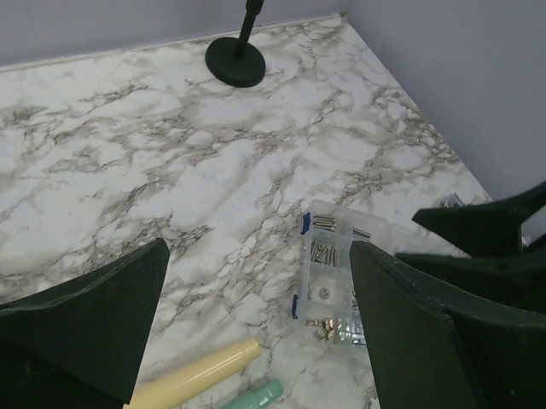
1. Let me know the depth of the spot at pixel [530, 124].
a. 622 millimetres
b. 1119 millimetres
a
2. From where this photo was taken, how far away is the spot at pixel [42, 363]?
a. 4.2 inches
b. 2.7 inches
b
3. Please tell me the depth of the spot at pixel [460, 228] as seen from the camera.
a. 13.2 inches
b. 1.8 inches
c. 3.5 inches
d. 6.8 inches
a
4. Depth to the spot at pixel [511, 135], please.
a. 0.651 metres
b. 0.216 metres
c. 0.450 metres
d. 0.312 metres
a
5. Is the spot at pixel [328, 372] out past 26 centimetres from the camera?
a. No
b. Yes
b
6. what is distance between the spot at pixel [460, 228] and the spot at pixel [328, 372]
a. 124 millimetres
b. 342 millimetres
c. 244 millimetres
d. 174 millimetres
c
